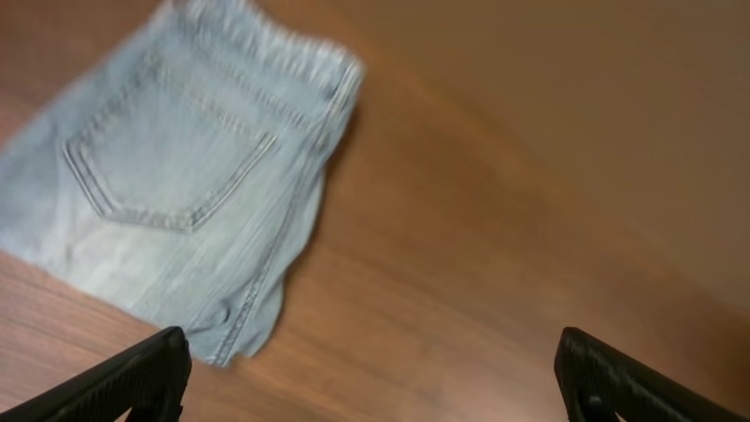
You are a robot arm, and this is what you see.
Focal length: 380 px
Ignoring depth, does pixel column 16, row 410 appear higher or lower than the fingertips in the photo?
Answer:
Lower
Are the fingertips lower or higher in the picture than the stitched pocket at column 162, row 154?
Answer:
Lower
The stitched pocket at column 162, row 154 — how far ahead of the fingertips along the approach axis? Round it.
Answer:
24 centimetres
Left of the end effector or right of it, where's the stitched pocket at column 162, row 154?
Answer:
Left
